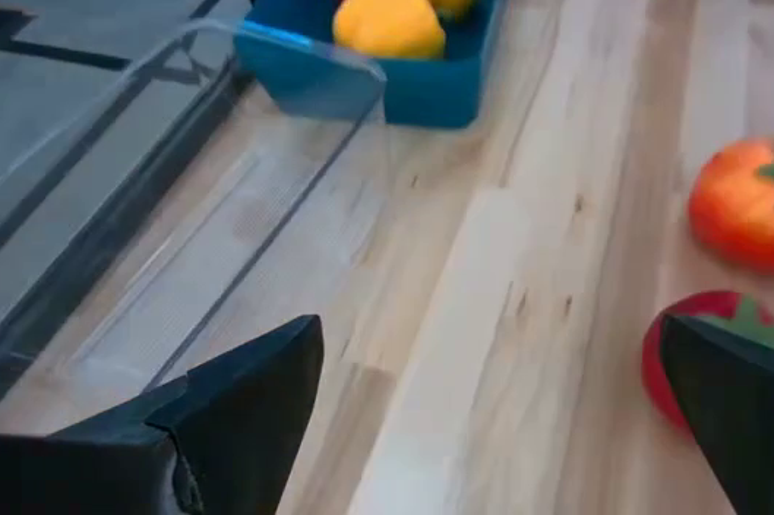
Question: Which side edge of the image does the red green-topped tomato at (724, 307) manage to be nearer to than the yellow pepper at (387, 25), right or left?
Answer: right

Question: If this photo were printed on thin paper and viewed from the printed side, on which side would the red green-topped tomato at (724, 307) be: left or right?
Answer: right

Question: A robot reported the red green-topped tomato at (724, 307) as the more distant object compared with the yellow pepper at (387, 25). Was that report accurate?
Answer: no

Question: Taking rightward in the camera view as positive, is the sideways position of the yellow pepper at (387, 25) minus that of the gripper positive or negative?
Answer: negative

